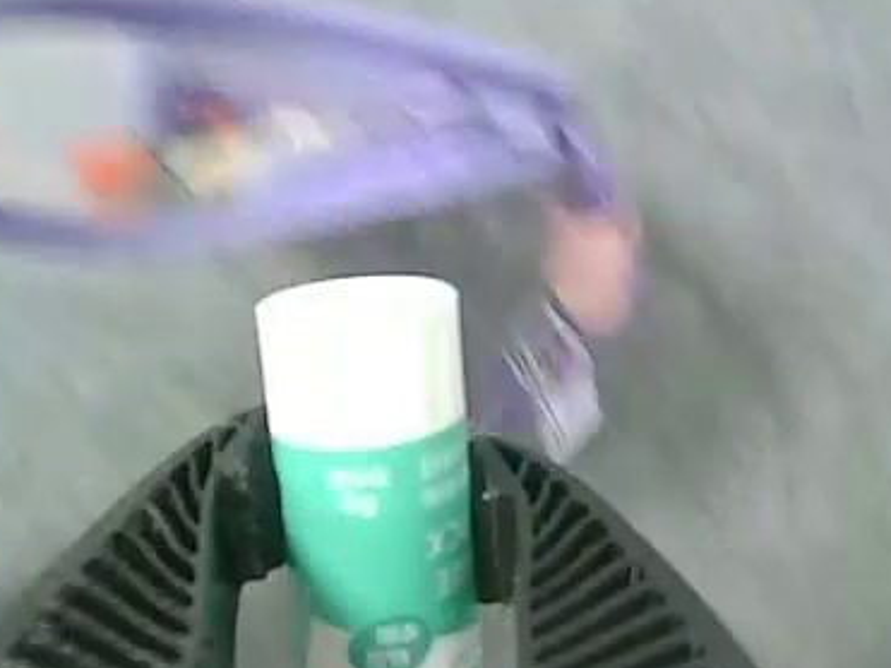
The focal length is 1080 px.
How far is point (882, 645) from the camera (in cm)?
31.1
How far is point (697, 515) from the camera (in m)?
0.329
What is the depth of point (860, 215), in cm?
37.4
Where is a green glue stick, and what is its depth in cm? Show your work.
Location: (359, 352)
Edges: (294, 574), (471, 562)
Span in the image = sqrt((471 - 294)**2 + (574 - 562)**2) = 177 px
Real span ~ 2.0 cm
Depth = focal length * real span / span in the image = 1080 * 2.0 / 177 = 12.2 cm
